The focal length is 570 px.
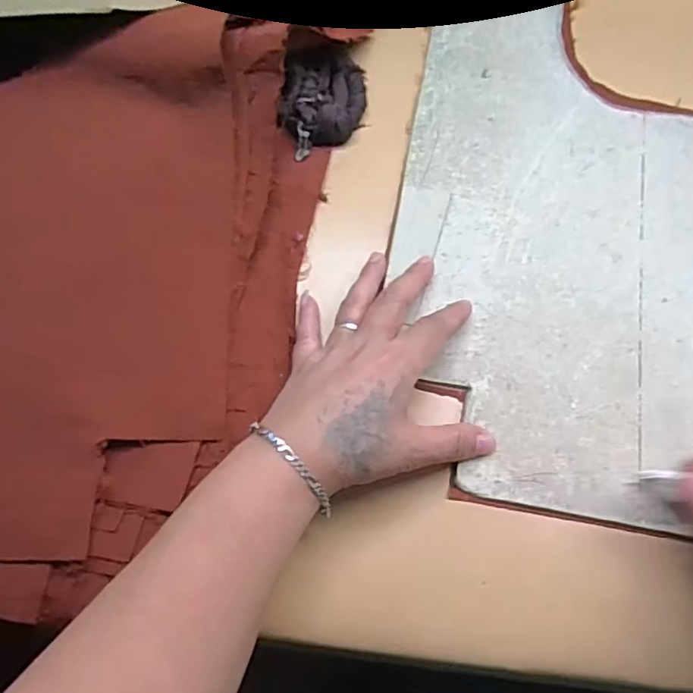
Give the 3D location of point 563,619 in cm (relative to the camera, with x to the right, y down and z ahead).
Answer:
(10.5, 13.3, 27.8)

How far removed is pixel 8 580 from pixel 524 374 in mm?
286

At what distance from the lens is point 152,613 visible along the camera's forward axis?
0.226 m

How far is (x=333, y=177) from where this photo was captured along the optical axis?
0.379m

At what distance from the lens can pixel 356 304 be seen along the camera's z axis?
12.87 inches

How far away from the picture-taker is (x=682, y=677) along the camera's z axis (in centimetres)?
25.8

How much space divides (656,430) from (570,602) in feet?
0.339

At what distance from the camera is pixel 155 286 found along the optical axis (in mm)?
324

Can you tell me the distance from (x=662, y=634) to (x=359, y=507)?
151 millimetres

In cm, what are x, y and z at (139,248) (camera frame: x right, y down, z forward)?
(-11.8, -5.6, 32.8)

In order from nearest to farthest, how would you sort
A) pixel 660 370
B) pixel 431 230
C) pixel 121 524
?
pixel 121 524
pixel 660 370
pixel 431 230

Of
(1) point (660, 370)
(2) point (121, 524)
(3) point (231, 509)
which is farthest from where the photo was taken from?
(1) point (660, 370)

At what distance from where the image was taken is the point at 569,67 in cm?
40.2

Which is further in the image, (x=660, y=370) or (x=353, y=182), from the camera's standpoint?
(x=353, y=182)

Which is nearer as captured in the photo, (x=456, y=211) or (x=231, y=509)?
(x=231, y=509)

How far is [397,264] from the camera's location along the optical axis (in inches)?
13.85

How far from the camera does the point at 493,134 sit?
15.15 inches

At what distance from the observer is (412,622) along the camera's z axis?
28.0 cm

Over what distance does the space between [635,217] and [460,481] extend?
0.202 m

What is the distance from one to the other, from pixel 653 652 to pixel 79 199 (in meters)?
0.377

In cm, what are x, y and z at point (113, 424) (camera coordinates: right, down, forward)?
(-12.0, 4.0, 29.4)

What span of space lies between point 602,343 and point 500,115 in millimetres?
172

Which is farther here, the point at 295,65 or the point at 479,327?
the point at 295,65
